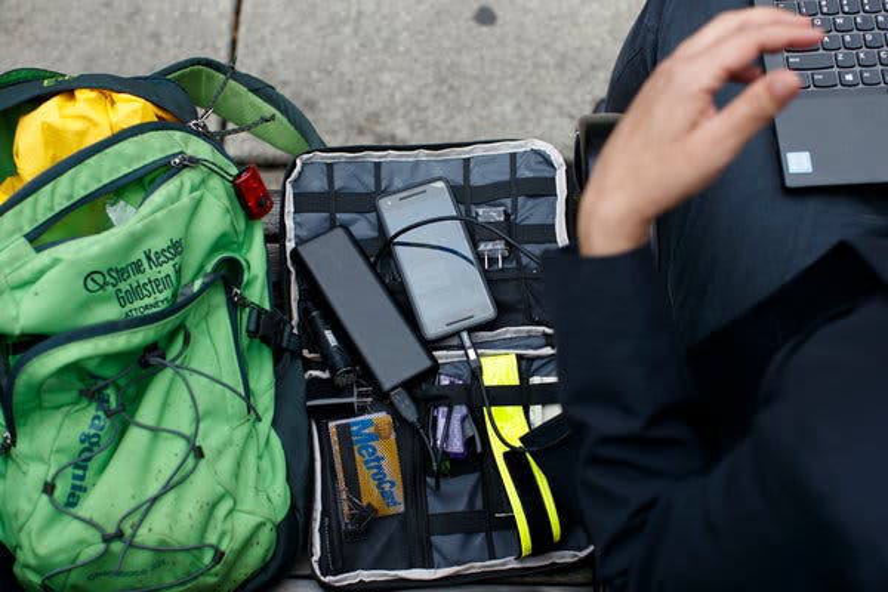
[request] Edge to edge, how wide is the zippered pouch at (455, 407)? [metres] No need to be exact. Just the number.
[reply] 0.2
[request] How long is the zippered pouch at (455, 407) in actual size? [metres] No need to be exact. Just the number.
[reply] 0.4
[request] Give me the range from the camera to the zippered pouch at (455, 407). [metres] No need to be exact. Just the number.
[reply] 1.2
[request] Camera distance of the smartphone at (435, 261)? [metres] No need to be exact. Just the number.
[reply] 1.2
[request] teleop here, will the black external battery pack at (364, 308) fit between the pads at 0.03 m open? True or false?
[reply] false
